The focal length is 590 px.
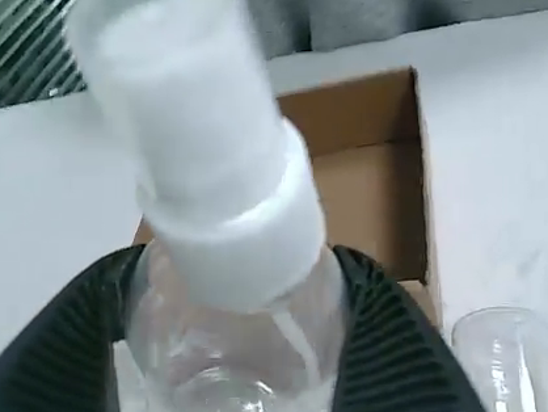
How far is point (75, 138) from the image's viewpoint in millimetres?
529

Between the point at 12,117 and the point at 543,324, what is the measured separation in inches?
20.97

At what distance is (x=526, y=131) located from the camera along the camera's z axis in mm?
352

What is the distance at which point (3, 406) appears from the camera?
82 mm

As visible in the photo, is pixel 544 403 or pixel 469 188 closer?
pixel 544 403

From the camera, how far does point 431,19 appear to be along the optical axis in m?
0.44

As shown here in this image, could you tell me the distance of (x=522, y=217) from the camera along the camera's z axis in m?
0.32

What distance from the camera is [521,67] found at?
388 mm

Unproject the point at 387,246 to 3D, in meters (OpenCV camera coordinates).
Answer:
(0.060, 0.021, 0.328)

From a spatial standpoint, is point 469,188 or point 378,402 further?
point 469,188

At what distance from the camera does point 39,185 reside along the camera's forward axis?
49.7 centimetres

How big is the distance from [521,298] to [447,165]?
0.09 metres

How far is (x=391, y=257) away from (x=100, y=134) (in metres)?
0.30

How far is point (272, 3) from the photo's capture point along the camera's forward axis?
0.46m

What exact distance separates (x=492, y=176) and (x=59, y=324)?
288 mm

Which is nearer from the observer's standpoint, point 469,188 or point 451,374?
point 451,374

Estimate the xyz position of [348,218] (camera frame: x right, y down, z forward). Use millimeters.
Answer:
(42, 7, 350)
